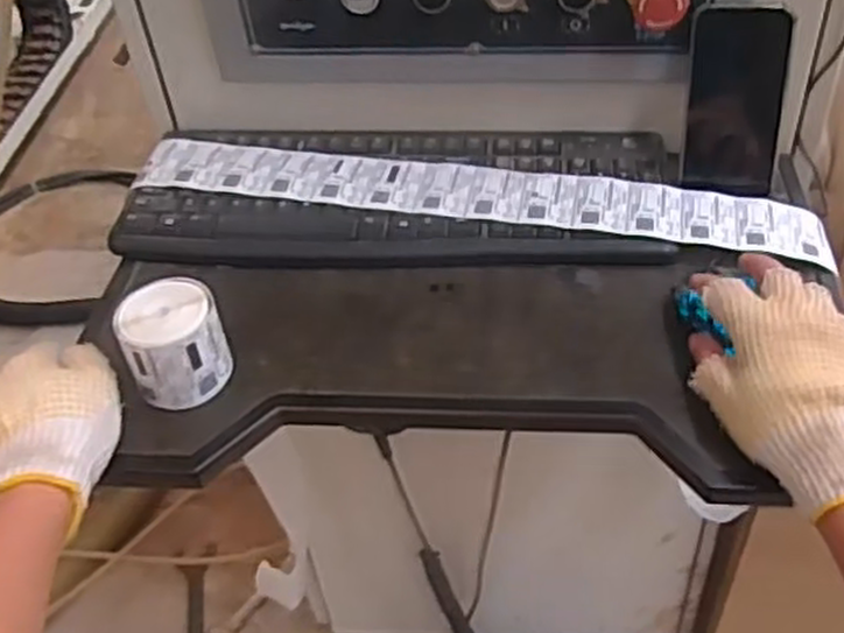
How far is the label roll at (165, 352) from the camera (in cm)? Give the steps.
Endpoints: (152, 281), (195, 408)
Actual span: about 8.9 cm
Span in pixels = sqrt((195 - 152)^2 + (408 - 281)^2) = 134 px
Focal length: about 890 px
Depth = focal length * actual span / span in pixels = 890 * 8.9 / 134 = 59.1 cm
